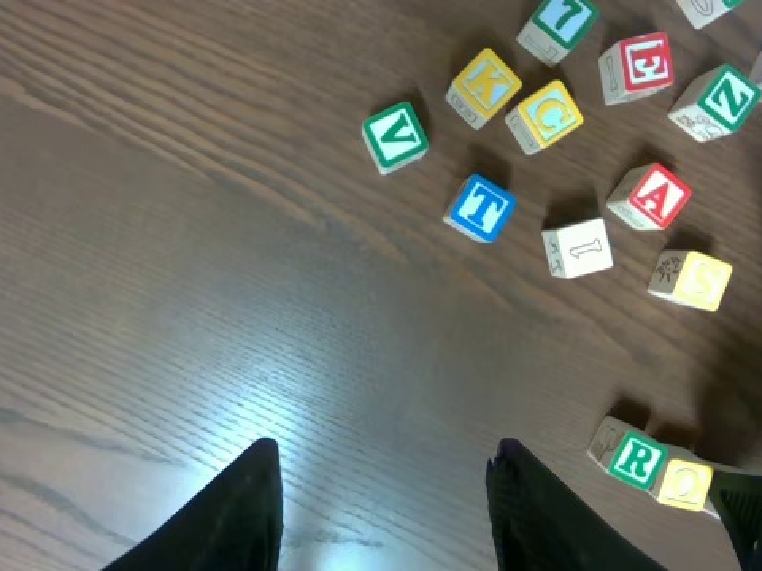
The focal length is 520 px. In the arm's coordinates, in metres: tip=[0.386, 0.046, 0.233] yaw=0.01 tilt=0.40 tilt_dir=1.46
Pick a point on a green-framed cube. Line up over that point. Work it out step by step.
Green-framed cube: at (397, 143)
Where the gripper would land: (361, 316)
Offset right in the image ~ 0.020 m
Offset up in the image ~ 0.104 m
Image right, in the arm's axes = (cos(yaw), sin(yaw)) = (cos(0.01), sin(0.01)) = (1.000, 0.010)
Image up, in the arm's axes = (-sin(yaw), cos(yaw)) = (-0.010, 1.000)
Move = offset right * image right + offset up * image up = 0.020 * (1.000, 0.010) + 0.104 * (-0.010, 1.000) = (0.019, 0.104) m
Goal = tip + move = (0.386, 0.046) + (0.019, 0.104) = (0.405, 0.150) m
Distance to move = sqrt(0.019**2 + 0.104**2) = 0.106 m
Lined up to begin with (within 0.02 m)? 0.106 >= 0.02, so no
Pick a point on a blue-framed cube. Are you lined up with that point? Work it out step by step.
Blue-framed cube: at (478, 214)
Where the gripper would land: (361, 316)
Offset right in the image ~ 0.068 m
Offset up in the image ~ 0.063 m
Image right, in the arm's axes = (cos(yaw), sin(yaw)) = (cos(0.01), sin(0.01)) = (1.000, 0.010)
Image up, in the arm's axes = (-sin(yaw), cos(yaw)) = (-0.010, 1.000)
Move = offset right * image right + offset up * image up = 0.068 * (1.000, 0.010) + 0.063 * (-0.010, 1.000) = (0.067, 0.064) m
Goal = tip + move = (0.386, 0.046) + (0.067, 0.064) = (0.453, 0.110) m
Distance to move = sqrt(0.067**2 + 0.064**2) = 0.093 m
Lined up (within 0.02 m)? 0.093 >= 0.02, so no
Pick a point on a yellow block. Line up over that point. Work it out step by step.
Yellow block: at (686, 476)
Where the gripper would land: (361, 316)
Offset right in the image ~ 0.203 m
Offset up in the image ~ -0.097 m
Image right, in the arm's axes = (cos(yaw), sin(yaw)) = (cos(0.01), sin(0.01)) = (1.000, 0.010)
Image up, in the arm's axes = (-sin(yaw), cos(yaw)) = (-0.010, 1.000)
Move = offset right * image right + offset up * image up = 0.203 * (1.000, 0.010) + (-0.097) * (-0.010, 1.000) = (0.204, -0.095) m
Goal = tip + move = (0.386, 0.046) + (0.204, -0.095) = (0.590, -0.049) m
Distance to move = sqrt(0.204**2 + (-0.095)**2) = 0.225 m
Lined up to begin with (within 0.02 m)? 0.225 >= 0.02, so no
